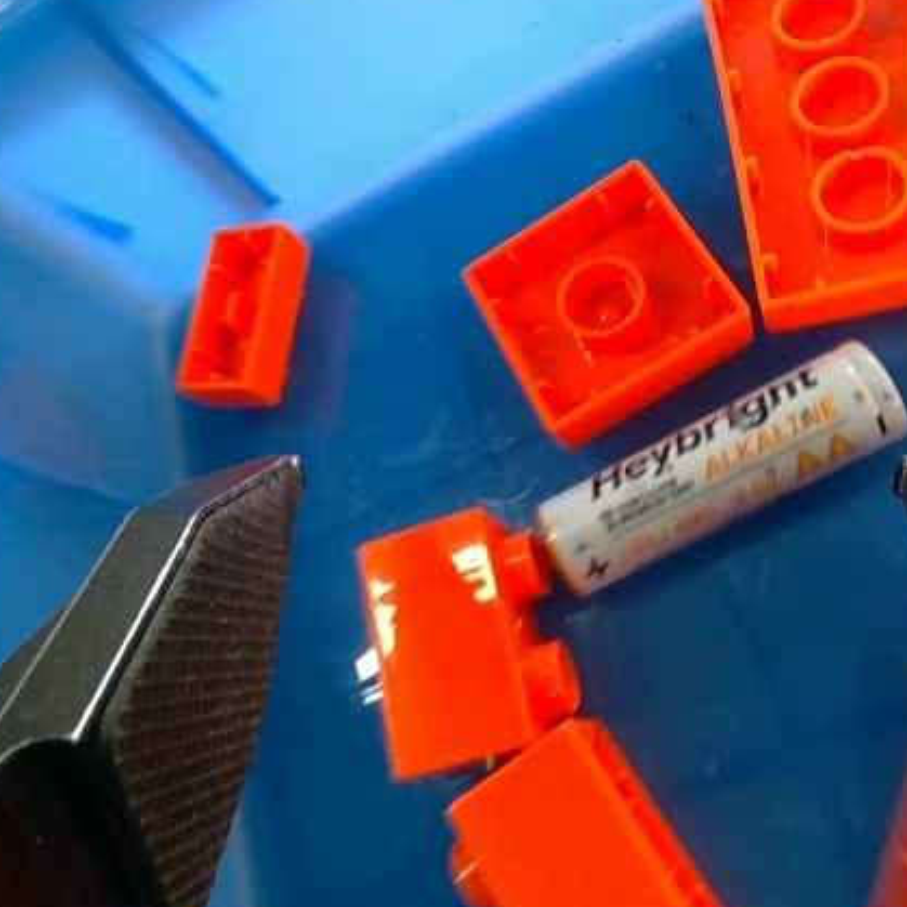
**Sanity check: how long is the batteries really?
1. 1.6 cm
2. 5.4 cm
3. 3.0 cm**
2.

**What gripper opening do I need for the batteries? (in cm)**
1.6 cm

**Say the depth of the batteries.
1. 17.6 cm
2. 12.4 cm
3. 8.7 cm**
2.

